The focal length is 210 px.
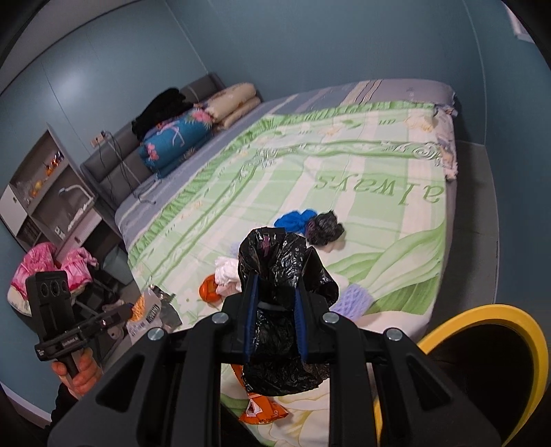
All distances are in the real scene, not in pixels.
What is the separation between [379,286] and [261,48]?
6.848 feet

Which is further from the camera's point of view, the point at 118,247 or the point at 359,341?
the point at 118,247

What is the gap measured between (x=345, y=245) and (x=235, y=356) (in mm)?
363

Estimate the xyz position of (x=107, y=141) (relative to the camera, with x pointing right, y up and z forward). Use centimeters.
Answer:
(-160.4, 78.5, 143.5)

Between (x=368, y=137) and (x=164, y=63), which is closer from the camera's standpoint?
(x=368, y=137)

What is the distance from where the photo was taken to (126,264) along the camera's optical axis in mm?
1438

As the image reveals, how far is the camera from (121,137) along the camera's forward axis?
59.15 inches

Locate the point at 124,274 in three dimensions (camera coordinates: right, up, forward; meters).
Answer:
(-1.309, -0.444, 1.458)

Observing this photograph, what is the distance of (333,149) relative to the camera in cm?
64.6

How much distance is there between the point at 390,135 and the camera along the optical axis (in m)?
0.567

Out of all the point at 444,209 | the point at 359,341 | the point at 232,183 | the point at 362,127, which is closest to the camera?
the point at 359,341

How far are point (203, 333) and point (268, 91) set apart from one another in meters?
2.259

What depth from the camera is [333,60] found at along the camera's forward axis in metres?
1.235

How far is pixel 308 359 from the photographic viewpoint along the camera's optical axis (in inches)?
2.57

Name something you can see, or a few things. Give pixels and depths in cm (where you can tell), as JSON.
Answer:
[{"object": "green-and-cream floral bedspread", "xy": [344, 165], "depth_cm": 56.2}, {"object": "orange snack wrapper", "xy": [263, 409]}, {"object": "purple foam fruit net", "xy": [353, 299]}, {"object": "crumpled black plastic bag", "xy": [276, 261], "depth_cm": 11.9}]

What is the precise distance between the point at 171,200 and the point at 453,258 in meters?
1.178

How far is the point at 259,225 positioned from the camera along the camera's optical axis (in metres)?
0.561

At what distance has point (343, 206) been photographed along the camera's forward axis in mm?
467
